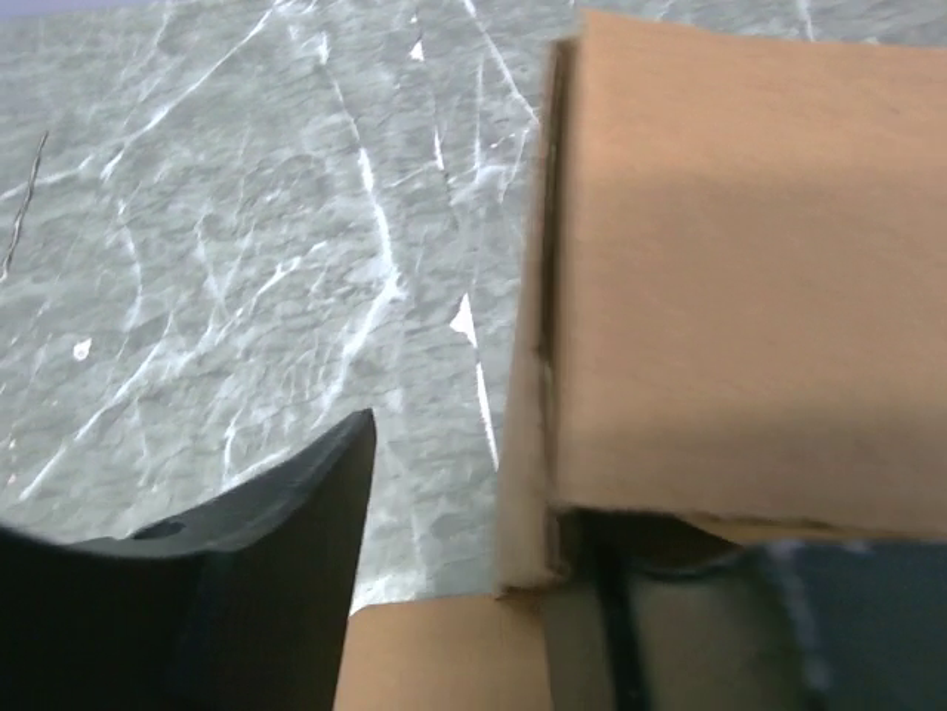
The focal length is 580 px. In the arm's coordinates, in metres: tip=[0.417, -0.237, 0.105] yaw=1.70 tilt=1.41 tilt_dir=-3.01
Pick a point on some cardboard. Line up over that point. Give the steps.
Cardboard: pixel (452, 652)
Spot straight below the gripper: (457, 518)
Error right in the image ≈ -0.001 m
Error up in the image ≈ -0.047 m
Image right, in the arm's axes = (cos(yaw), sin(yaw)) = (cos(1.70), sin(1.70)) = (-0.129, 0.992)
Image up, in the arm's axes = (-sin(yaw), cos(yaw)) = (-0.992, -0.129)
Move = error right × image right + error up × image up = -0.001 × (-0.129, 0.992) + (-0.047) × (-0.992, -0.129) = (0.047, 0.005) m
New position = tip + move = (0.417, -0.237) + (0.047, 0.005) = (0.464, -0.232) m
Distance to move = √(0.047² + 0.005²) = 0.047 m
Lined up to begin with (within 0.02 m)? 0.047 ≥ 0.02, so no
